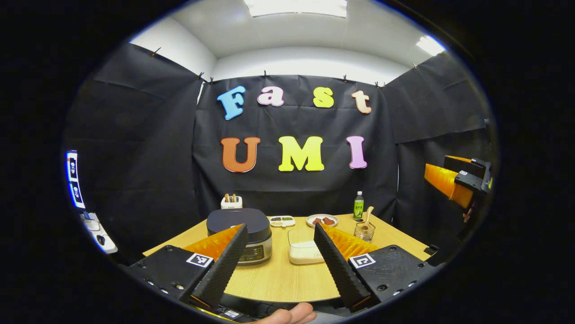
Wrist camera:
Between the point at (165, 204) and the green bottle seen at (358, 205), how far is it? Measure in m. Just the number.
Answer:
1.237
Judging from the image, how far is the point at (171, 144) from the rice cooker seen at (254, 226)? Measure in m. Just the number.
Answer:
0.883
Based on this photo, what's the distance between the point at (361, 175) and the small white dish seen at (282, 221)? Measure in m. Just the number.
Answer:
0.695
The point at (165, 204) — depth? Measure in m. Just the number.
Answer:
0.689
Could you work out the distance between the point at (337, 85) and the point at (314, 122)? Measure in m. Just the number.
Answer:
0.496
In this image, which is closer: the small white dish seen at (282, 221) or the rice cooker seen at (254, 226)?
Answer:
rice cooker
Depth of the green bottle seen at (358, 205) from the viewer? Measure in m. Just the number.
Answer:
0.720
Would you say the point at (361, 175) is behind the point at (171, 144), depth-wise, from the camera's view? True or false?
Answer:
true
